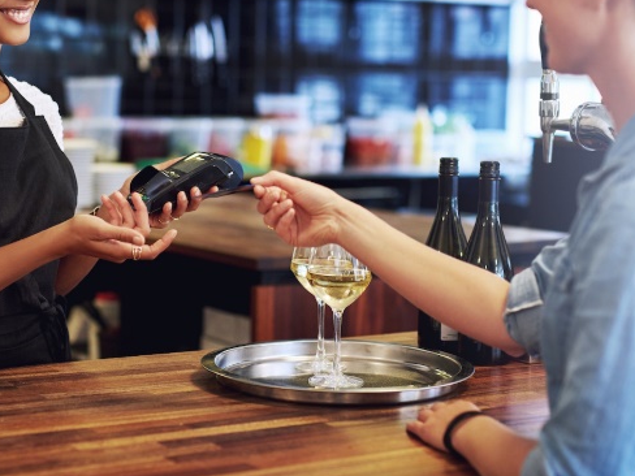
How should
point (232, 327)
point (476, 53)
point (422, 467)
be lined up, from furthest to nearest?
point (476, 53) → point (232, 327) → point (422, 467)

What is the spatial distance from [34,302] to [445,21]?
253 inches

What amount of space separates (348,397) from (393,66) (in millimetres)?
6537

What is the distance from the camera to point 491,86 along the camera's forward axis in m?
8.53

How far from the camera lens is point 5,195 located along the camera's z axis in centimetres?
213

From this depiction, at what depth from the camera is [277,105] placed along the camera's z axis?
24.4 ft

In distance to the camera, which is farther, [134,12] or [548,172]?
[134,12]

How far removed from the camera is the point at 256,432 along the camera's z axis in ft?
5.31

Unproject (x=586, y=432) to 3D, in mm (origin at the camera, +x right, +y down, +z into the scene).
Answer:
(271, 196, 1248)

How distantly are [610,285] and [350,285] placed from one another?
682mm

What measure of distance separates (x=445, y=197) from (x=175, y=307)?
155cm

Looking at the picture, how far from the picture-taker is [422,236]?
3.41 meters

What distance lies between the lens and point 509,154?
27.8 ft

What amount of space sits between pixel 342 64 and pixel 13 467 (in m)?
6.71

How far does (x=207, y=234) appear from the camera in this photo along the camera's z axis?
3479 millimetres

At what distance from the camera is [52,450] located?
149cm

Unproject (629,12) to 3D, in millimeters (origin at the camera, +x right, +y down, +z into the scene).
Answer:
(350, -254, 1372)

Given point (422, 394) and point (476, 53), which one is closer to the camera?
point (422, 394)

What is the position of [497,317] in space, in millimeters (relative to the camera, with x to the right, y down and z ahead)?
(259, 115, 1764)

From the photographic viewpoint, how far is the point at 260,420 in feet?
5.51

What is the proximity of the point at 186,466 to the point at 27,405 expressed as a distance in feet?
1.19

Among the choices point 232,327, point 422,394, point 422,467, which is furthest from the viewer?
point 232,327

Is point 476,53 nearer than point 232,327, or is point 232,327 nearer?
point 232,327
